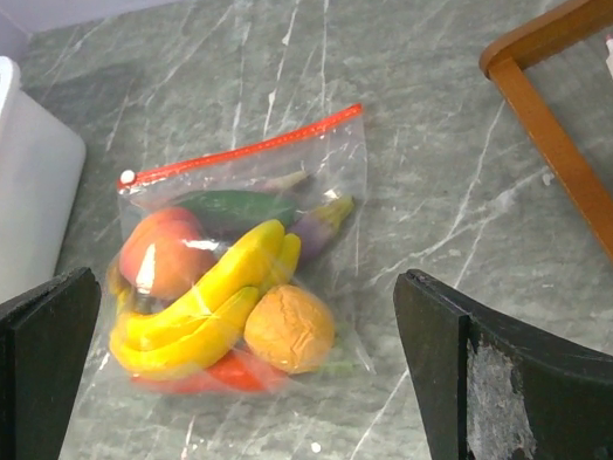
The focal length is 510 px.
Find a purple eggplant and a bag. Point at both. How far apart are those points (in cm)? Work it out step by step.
Purple eggplant: at (318, 225), depth ≈ 43.2 cm
Bag: at (225, 307), depth ≈ 35.8 cm
Difference in the image plane ≈ 9.3 cm
Depth difference = 43.2 - 35.8 = 7.4 cm
Total distance = √(difference in the image plane² + depth difference²) = √(9.3² + 7.4²) = 11.9 cm
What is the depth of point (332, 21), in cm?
53.5
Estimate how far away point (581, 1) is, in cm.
36.9
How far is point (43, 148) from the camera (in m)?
0.573
